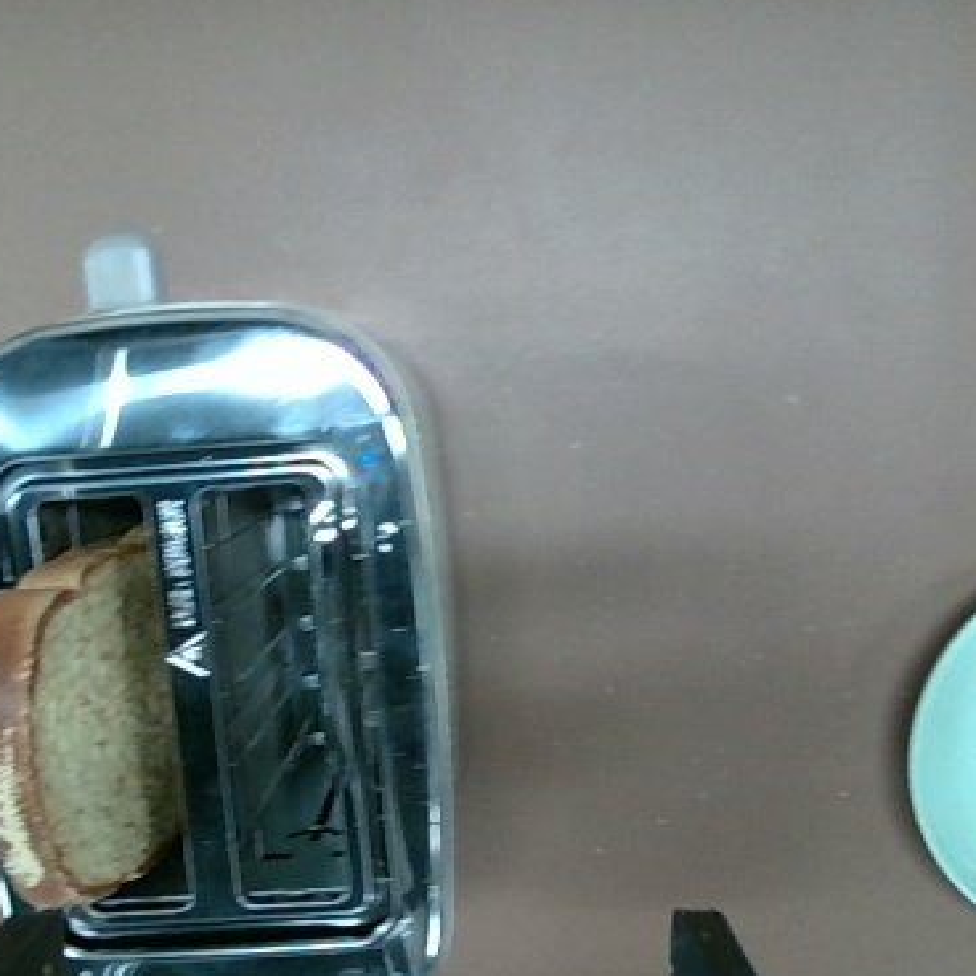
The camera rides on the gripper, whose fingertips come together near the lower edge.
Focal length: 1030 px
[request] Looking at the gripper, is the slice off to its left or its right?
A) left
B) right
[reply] A
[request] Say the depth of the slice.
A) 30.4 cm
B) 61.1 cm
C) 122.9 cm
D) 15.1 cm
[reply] A
